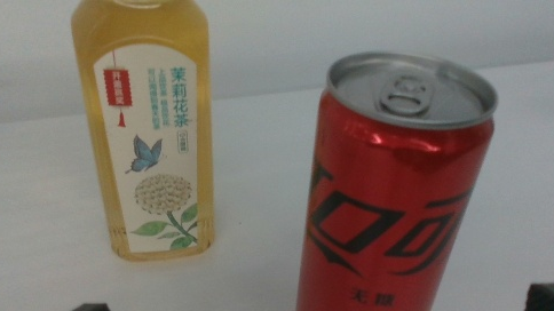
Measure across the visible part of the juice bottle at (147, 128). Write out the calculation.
Actual size: about 5.6 cm
Edges: (89, 131), (210, 126)
Apparent size = sqrt((210 - 89)^2 + (131 - 126)^2) = 121 px
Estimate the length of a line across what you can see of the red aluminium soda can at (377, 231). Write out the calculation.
Actual size: about 5.2 cm
Edges: (306, 222), (452, 241)
Apparent size = sqrt((452 - 306)^2 + (241 - 222)^2) = 147 px
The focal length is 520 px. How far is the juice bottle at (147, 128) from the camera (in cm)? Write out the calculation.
Distance from the camera = focal length * actual size / apparent size = 520 * 5.6 / 121 = 24.1 cm
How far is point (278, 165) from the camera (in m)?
0.396
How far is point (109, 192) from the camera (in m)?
0.266
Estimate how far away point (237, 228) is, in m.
0.332
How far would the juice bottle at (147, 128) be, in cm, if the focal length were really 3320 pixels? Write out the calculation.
Distance from the camera = focal length * actual size / apparent size = 3320 * 5.6 / 121 = 153.7 cm
